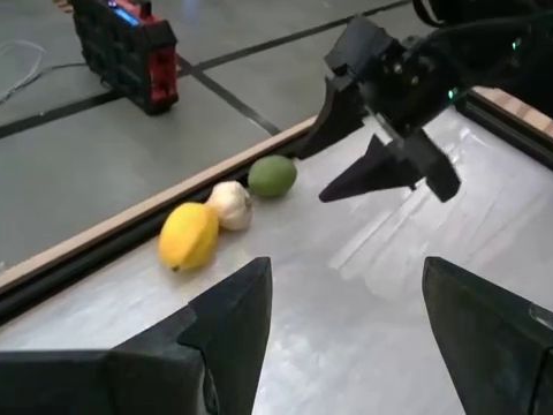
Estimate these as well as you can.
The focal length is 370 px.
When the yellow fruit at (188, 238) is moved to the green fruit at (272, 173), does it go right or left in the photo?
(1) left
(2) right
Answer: (2)
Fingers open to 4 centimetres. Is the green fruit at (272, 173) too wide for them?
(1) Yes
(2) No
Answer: (1)
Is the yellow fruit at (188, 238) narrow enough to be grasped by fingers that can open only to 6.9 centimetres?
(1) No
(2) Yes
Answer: (2)
